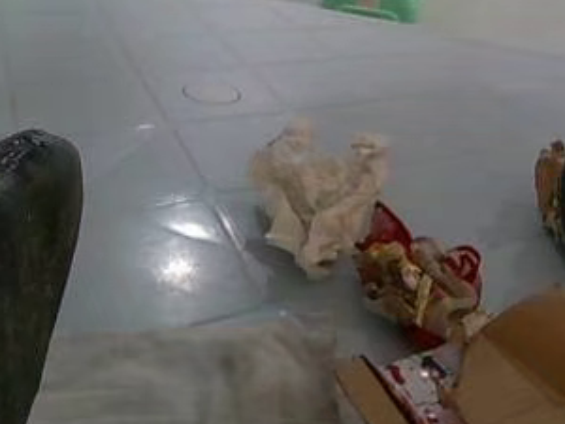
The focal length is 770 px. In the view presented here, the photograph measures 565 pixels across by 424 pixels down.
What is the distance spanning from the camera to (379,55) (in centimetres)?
81.5

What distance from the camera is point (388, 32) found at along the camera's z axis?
0.88 meters

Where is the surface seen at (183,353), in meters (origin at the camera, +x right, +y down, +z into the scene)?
(-0.041, 0.057, 0.325)

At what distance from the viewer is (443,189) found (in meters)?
0.51

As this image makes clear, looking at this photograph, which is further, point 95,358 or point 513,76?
point 513,76

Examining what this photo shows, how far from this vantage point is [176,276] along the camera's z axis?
383mm

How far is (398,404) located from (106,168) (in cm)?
25.7

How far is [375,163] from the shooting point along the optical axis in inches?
16.73

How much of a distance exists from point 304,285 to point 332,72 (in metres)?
0.41

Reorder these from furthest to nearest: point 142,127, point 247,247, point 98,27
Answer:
point 98,27 > point 142,127 > point 247,247

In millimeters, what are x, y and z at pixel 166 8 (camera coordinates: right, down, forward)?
(-135, -236, 862)

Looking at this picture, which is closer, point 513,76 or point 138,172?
point 138,172

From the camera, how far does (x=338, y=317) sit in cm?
37.1

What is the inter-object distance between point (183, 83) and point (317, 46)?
22.4 centimetres

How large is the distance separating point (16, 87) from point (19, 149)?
0.53 meters

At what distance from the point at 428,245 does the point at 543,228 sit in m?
0.14

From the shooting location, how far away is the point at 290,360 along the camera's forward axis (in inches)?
12.91

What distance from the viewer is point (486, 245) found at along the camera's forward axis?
45.3cm

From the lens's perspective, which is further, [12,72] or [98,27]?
[98,27]

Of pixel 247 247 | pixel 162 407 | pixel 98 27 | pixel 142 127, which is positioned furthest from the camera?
pixel 98 27

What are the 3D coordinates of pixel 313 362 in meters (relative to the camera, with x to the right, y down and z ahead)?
(0.013, 0.061, 0.328)

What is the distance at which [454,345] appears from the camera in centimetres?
33.3

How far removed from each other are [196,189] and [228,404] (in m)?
0.20
